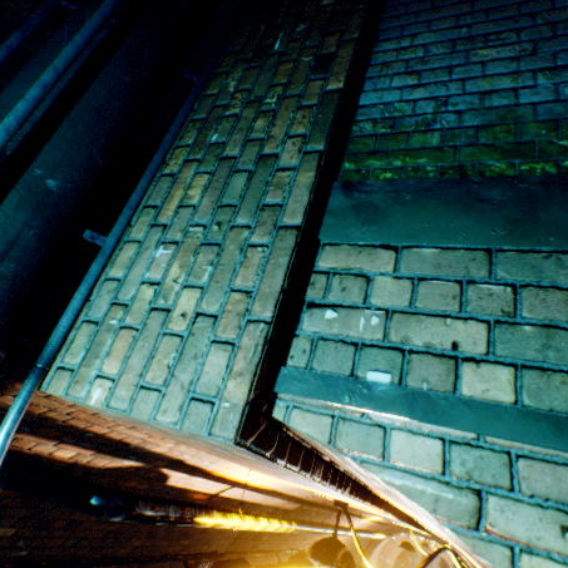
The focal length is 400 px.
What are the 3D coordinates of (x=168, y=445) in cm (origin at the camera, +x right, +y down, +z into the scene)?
(-80, 112, 277)

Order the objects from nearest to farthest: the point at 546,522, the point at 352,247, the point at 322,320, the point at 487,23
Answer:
the point at 546,522 → the point at 322,320 → the point at 352,247 → the point at 487,23

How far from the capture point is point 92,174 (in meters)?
1.47

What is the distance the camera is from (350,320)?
1218 mm

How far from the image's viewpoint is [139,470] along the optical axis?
3099 millimetres

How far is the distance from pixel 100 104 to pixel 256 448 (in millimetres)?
1336

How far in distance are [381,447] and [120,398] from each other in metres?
0.76

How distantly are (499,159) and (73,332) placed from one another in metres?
1.57

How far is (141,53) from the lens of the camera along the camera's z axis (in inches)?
64.7

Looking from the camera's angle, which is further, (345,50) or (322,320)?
(345,50)

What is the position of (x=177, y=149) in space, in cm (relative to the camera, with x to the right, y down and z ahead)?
(-48, -60, 178)

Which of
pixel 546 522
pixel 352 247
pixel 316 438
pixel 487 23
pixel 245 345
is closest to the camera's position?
pixel 546 522

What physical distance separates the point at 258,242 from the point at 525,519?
0.99 metres

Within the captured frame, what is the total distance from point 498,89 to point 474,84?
9 cm

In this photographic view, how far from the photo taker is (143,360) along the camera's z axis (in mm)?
1242

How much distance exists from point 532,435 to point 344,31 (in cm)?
178

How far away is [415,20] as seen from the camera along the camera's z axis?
1.90 m

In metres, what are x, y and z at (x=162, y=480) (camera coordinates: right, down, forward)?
(-1.04, 1.68, 3.43)

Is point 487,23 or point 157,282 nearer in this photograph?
point 157,282

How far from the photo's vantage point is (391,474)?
38.5 inches

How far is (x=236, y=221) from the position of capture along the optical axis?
1.42 m

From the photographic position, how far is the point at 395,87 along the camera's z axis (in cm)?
170

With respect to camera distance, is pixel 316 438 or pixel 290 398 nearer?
pixel 316 438
